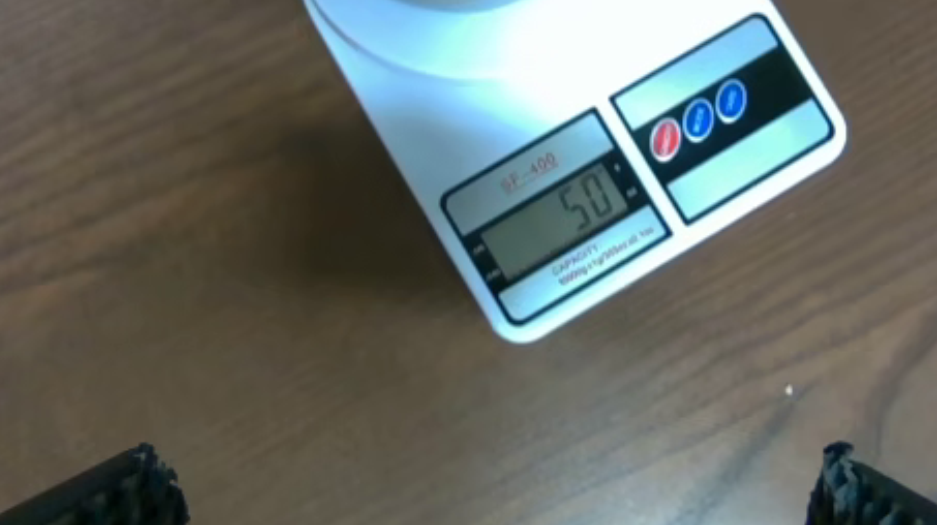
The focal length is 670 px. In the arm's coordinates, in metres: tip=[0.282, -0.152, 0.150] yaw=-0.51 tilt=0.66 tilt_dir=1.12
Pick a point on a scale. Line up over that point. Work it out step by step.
Scale: at (600, 114)
Where the gripper would land: (511, 438)
Gap right in the image ≈ 0.032 m
Gap up in the image ≈ 0.117 m
Image right, in the arm's axes = (cos(yaw), sin(yaw)) = (cos(-0.51), sin(-0.51)) = (0.873, -0.488)
Image up, in the arm's axes = (-sin(yaw), cos(yaw)) = (0.488, 0.873)
Move = gap right * image right + gap up * image up = 0.032 * (0.873, -0.488) + 0.117 * (0.488, 0.873) = (0.085, 0.087) m
Goal = tip + move = (0.282, -0.152) + (0.085, 0.087) = (0.367, -0.065) m
Distance to move = sqrt(0.085^2 + 0.087^2) = 0.122 m
Lined up before moving (within 0.02 m)? 0.122 >= 0.02, so no
